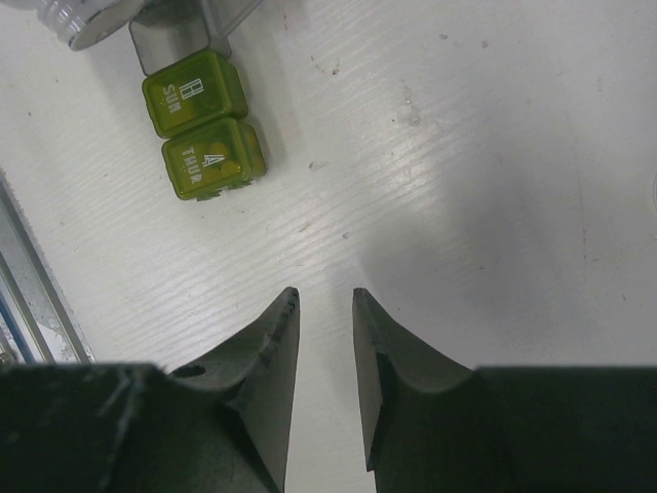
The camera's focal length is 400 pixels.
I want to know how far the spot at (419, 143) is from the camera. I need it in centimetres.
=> 17.3
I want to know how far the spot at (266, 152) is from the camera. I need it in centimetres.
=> 19.4
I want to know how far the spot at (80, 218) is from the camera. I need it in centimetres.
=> 23.6
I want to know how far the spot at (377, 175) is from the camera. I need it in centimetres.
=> 18.1
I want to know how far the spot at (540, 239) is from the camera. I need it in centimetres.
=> 16.5
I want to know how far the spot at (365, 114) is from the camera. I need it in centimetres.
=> 17.8
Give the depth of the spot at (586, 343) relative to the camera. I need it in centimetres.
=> 16.6
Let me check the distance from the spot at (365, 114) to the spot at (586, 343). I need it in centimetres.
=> 13.6
